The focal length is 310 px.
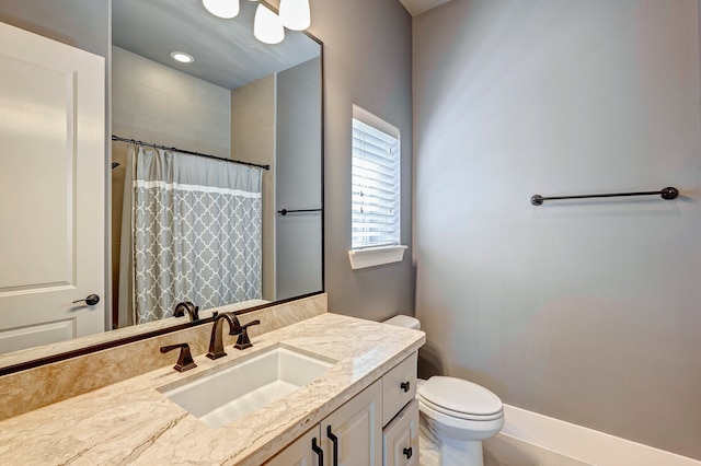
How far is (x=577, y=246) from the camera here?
1.76 metres

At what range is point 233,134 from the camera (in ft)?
3.89

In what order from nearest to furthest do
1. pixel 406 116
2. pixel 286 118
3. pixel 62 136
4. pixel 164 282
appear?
pixel 62 136
pixel 164 282
pixel 286 118
pixel 406 116

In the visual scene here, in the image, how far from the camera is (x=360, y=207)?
71.6 inches

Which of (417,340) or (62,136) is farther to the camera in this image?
(417,340)

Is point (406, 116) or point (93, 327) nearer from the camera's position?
point (93, 327)

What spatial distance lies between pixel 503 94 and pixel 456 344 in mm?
1682

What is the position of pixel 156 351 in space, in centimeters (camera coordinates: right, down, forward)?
(-58, 36, 92)

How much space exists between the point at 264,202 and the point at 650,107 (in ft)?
6.56

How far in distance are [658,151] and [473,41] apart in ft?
4.09

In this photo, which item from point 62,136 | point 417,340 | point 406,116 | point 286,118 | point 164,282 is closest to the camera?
point 62,136

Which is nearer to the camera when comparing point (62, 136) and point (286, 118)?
point (62, 136)

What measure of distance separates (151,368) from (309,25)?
4.90 feet

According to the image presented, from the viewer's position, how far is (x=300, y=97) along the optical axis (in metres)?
1.48

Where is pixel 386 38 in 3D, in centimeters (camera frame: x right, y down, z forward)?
(23, -127, 202)

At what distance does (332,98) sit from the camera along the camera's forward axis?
1.60m

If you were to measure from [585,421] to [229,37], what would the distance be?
2.63 metres

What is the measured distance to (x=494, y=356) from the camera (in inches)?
79.0

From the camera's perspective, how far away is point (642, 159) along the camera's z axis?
1.61 meters

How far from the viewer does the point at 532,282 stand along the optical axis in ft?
6.18

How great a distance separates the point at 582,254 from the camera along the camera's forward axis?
1.75 metres

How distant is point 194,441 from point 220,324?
438 millimetres

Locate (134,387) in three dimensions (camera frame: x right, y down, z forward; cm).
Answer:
(-57, 41, 82)
